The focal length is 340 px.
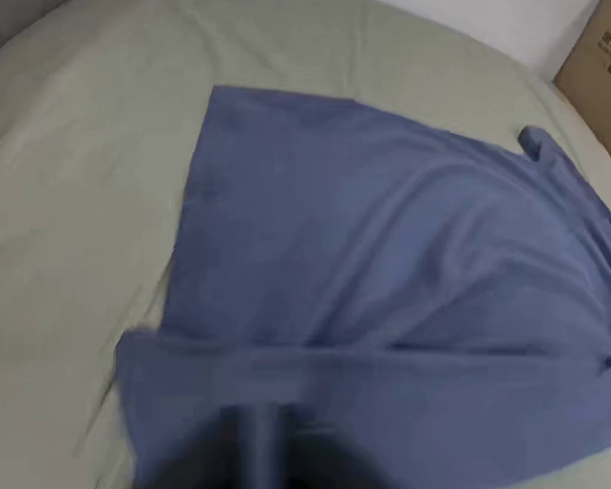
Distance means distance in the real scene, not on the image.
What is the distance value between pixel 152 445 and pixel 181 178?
19.6 centimetres

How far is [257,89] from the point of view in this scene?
355mm

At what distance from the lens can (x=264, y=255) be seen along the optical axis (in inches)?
9.21

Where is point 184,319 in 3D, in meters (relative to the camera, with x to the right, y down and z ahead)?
(-0.073, 0.046, 0.194)

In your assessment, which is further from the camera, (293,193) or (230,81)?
(230,81)

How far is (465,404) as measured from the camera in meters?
0.20

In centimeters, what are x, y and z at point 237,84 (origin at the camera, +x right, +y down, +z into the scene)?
(-7.2, -18.3, 35.4)

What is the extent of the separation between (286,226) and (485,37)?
1093 mm

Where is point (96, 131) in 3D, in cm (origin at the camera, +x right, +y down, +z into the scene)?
(-19.2, -11.1, 26.8)

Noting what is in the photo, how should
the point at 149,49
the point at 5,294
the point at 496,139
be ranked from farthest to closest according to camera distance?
1. the point at 496,139
2. the point at 149,49
3. the point at 5,294

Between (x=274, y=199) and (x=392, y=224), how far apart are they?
98mm

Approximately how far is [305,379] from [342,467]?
0.398 feet

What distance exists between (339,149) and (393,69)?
269 mm

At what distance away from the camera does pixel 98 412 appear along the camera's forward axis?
0.15 meters

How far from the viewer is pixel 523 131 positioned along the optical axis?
0.48m

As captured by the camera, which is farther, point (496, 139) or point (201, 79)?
point (496, 139)

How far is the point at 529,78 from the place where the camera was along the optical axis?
81.3 centimetres

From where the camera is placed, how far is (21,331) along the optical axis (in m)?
0.16

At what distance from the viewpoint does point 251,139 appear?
301mm

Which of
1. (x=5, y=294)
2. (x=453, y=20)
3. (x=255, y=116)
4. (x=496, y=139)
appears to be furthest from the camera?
(x=453, y=20)

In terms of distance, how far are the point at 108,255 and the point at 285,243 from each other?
0.410 ft

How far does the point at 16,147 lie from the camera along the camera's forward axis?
0.24 metres

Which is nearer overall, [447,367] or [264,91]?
[447,367]
